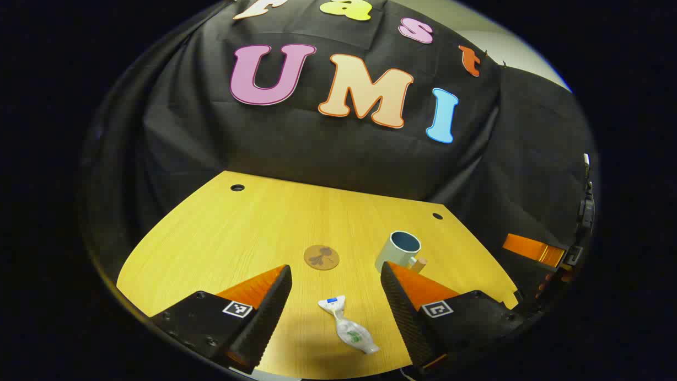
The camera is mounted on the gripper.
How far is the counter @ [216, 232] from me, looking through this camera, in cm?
Maybe 34.5 centimetres.
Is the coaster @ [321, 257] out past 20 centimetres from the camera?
yes
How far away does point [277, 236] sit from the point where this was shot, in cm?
Point [277, 236] sits about 40.6 centimetres away.
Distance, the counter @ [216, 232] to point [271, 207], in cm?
20.1 centimetres or so.
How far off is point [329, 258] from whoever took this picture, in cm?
37.9 centimetres from the camera.
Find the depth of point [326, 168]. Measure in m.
Estimated at 0.701 metres.
